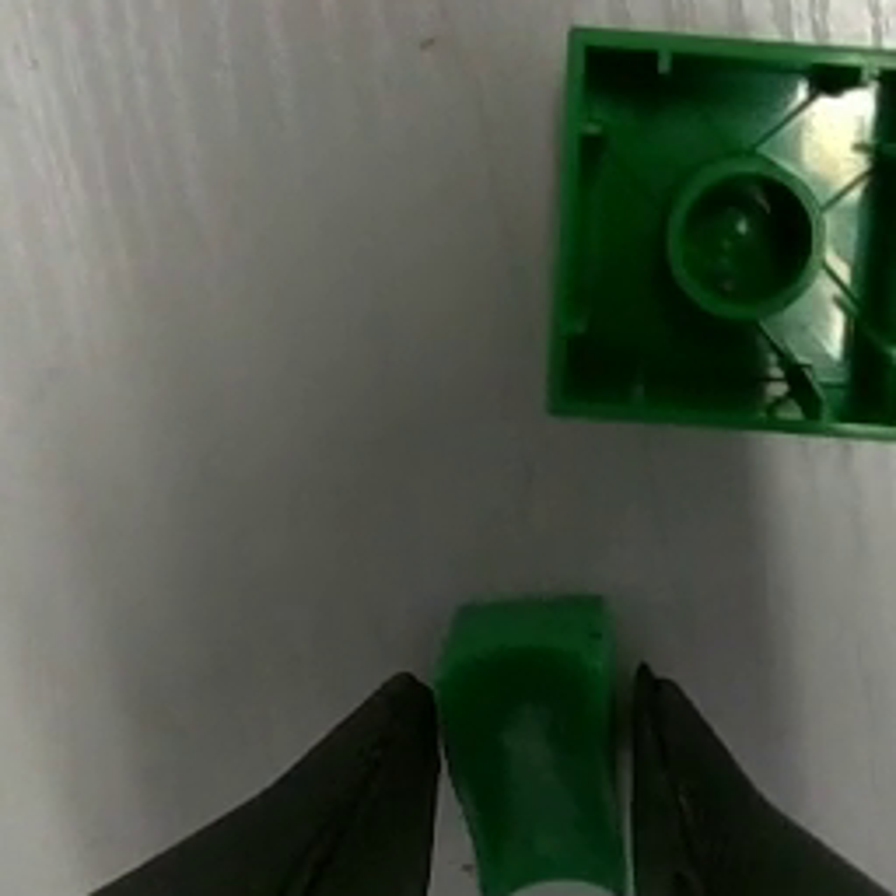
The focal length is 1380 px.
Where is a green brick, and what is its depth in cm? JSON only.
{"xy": [754, 183], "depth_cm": 11.4}
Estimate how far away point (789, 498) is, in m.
0.143
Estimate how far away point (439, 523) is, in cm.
14.5
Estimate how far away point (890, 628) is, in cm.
14.7
